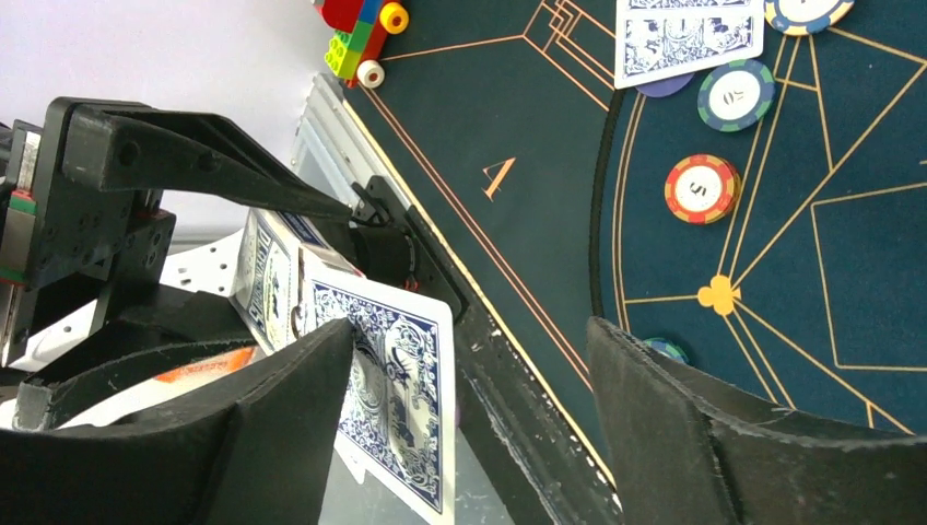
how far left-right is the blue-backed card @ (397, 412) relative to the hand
19 mm to the left.

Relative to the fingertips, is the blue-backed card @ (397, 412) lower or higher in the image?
Lower.

